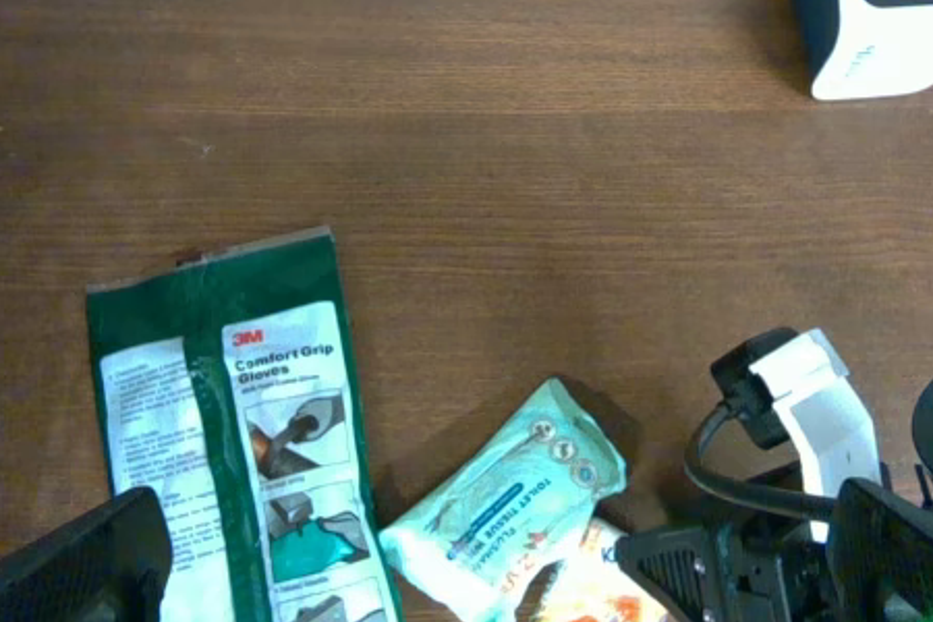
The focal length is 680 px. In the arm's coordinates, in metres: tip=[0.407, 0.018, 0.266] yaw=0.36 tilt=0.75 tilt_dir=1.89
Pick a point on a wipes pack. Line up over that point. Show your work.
Wipes pack: pixel (494, 525)
Spot straight below the gripper: (478, 496)
Error right in the image ≈ 0.008 m
Error up in the image ≈ -0.014 m
Image right, in the arm's axes = (cos(yaw), sin(yaw)) = (cos(0.36), sin(0.36)) = (0.936, 0.352)
Image up, in the arm's axes = (-sin(yaw), cos(yaw)) = (-0.352, 0.936)
Move = error right × image right + error up × image up = 0.008 × (0.936, 0.352) + (-0.014) × (-0.352, 0.936) = (0.012, -0.010) m
Target = tip + move = (0.407, 0.018) + (0.012, -0.010) = (0.419, 0.008) m
Distance to move = √(0.012² + (-0.010)²) = 0.016 m
Already lined up (within 0.02 m)? 0.016 < 0.02, so yes
